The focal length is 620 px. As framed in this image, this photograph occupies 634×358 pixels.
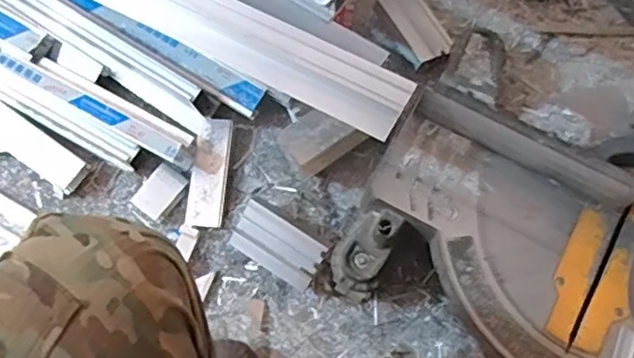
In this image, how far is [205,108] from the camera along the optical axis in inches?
31.22

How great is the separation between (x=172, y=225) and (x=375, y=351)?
0.29 m

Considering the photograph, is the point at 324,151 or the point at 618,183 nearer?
the point at 618,183

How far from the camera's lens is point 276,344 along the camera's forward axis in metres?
0.74

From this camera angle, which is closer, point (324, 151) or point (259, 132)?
point (324, 151)

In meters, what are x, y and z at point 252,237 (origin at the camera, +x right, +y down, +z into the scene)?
(-0.076, 0.069, 0.732)

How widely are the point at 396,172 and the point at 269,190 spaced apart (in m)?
0.19

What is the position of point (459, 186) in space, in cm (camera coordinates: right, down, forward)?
(14.7, 0.8, 64.0)

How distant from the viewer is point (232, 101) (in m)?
0.79

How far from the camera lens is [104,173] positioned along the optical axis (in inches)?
31.49

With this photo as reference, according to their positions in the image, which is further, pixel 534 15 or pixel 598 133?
pixel 534 15

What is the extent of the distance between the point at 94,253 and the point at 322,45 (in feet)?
1.22

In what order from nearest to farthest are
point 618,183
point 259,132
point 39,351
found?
point 39,351 < point 618,183 < point 259,132

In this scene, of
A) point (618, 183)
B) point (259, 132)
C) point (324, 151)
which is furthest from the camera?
point (259, 132)

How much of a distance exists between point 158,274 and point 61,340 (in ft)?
0.20

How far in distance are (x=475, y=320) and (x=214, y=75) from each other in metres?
0.43

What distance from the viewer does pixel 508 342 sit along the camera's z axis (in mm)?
605

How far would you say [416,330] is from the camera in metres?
0.73

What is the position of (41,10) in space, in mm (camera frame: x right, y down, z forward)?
(-464, -284, 1046)

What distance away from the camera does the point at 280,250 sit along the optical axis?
2.355ft

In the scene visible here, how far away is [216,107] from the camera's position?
0.80 metres

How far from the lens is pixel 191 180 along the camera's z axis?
0.78 meters
